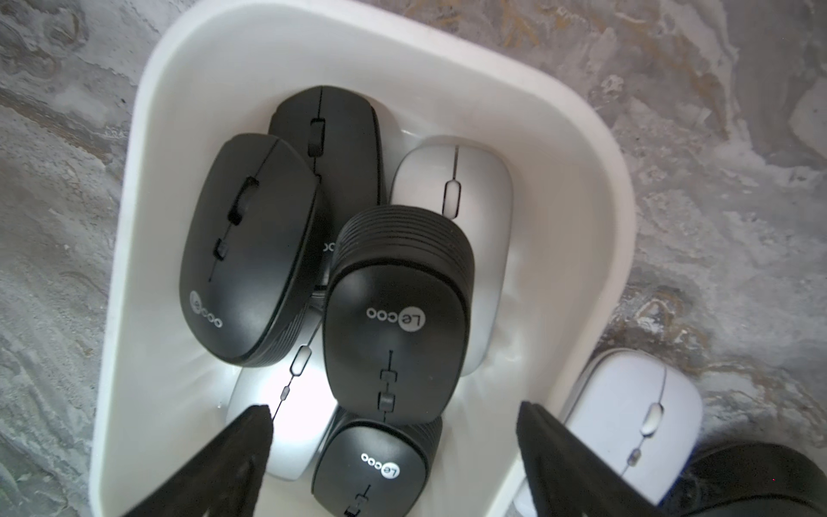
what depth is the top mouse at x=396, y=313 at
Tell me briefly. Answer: Somewhere near 10.1 cm.
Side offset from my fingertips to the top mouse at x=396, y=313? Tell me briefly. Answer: About 0.1 cm to the left.
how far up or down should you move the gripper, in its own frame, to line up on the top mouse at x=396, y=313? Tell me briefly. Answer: Target offset 2.6 cm up.
